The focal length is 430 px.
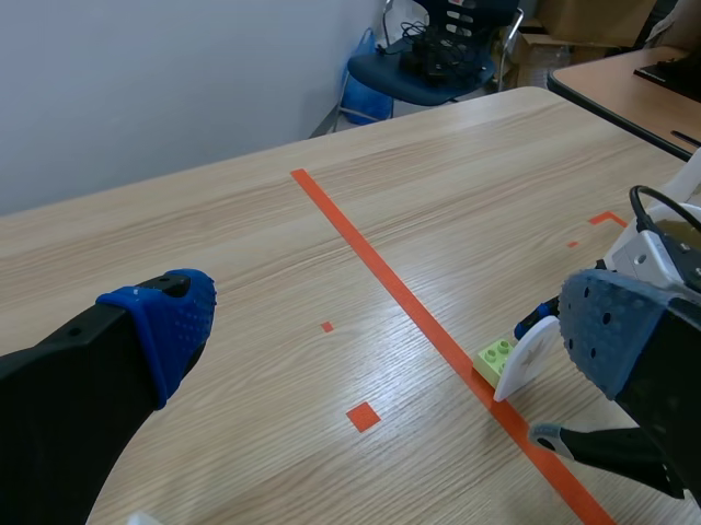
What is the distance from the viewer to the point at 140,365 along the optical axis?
0.089 m

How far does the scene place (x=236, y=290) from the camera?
415 mm

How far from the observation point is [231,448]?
0.313 meters

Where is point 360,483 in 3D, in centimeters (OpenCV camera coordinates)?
(0.5, 15.1, 30.3)

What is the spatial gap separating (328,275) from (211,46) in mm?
886

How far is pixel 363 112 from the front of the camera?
200.0 cm

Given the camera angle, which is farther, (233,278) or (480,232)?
(480,232)

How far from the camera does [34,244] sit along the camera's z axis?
436mm

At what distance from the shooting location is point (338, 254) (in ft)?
1.504

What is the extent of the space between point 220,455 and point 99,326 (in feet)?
0.874

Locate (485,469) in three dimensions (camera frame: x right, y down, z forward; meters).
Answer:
(0.097, 0.147, 0.315)

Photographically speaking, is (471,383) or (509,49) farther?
(509,49)

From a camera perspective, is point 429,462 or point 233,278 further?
point 233,278

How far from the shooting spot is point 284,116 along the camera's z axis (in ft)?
5.004

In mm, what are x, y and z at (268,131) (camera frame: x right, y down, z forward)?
(-290, -476, 1463)

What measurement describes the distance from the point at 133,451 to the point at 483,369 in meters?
0.278

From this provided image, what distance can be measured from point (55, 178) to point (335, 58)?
1.275 m

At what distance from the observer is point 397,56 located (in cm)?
164.6

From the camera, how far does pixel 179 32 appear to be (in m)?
0.935

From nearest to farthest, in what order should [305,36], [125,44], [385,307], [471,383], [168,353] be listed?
1. [168,353]
2. [471,383]
3. [385,307]
4. [125,44]
5. [305,36]

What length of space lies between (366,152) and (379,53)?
4.156ft

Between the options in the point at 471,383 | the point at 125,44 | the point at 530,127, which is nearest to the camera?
the point at 471,383

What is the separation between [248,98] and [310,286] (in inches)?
40.79
